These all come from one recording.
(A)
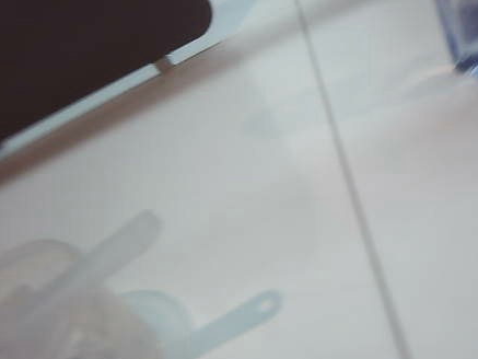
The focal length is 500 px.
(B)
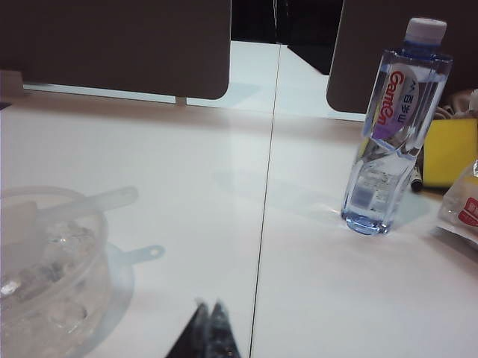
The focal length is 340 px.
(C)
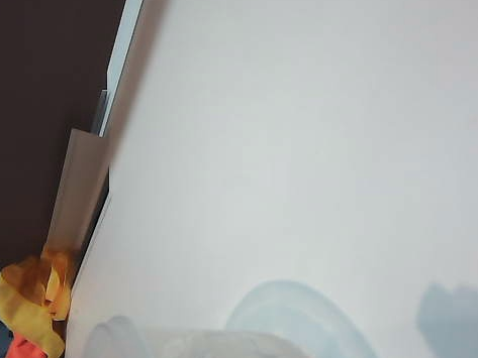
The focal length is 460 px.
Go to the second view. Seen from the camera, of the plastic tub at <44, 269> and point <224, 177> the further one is point <224, 177>.
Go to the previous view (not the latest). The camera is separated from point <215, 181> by 0.485 metres.
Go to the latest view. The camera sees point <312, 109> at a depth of 0.200 metres.
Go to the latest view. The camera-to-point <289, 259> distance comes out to 0.200 metres.
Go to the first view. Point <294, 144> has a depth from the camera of 0.392 metres.
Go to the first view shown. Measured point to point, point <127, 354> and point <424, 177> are 0.196 metres apart.
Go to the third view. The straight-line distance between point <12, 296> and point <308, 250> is 0.831 metres.
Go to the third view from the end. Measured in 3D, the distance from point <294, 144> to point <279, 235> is 0.101 metres.
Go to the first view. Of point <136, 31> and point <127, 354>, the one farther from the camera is point <136, 31>.
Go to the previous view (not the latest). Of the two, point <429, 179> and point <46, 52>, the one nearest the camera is point <429, 179>.
